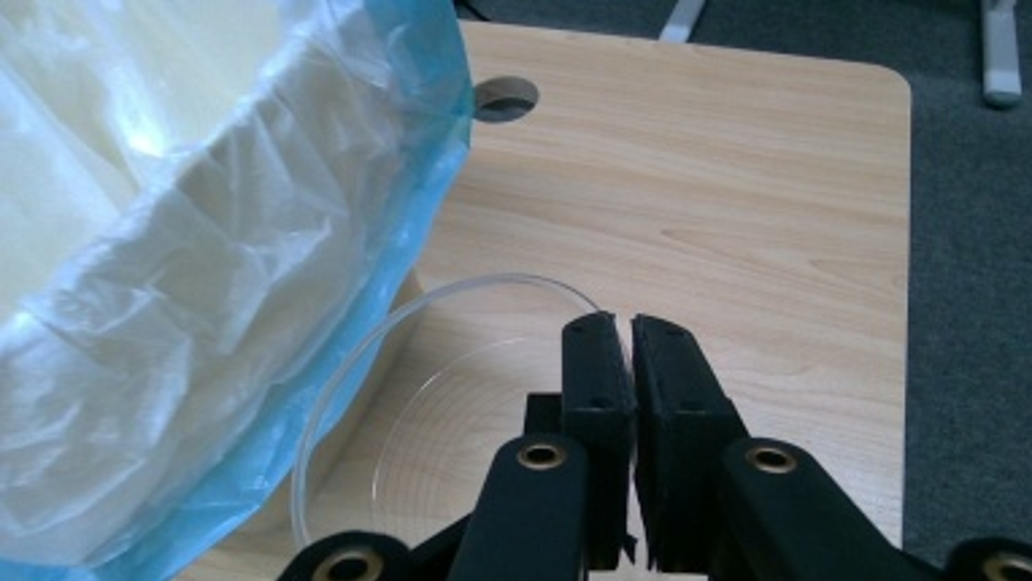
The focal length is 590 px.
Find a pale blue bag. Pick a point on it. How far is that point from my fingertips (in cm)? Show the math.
Where the fingertips would meet: pixel (618, 358), depth ≈ 11.2 cm
Pale blue bag: pixel (176, 344), depth ≈ 14.3 cm
Ahead = object depth - fingertip depth = 14.3 - 11.2 = 3.1 cm
Right of the fingertips ≈ -10.5 cm
Down from the fingertips ≈ -0.1 cm
Total distance = √(ahead² + right² + down²) = √(3.1² + (-10.5)² + (-0.1)²) = 10.9 cm
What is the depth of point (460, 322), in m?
0.291
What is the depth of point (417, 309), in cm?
29.1
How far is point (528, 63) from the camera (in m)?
0.405
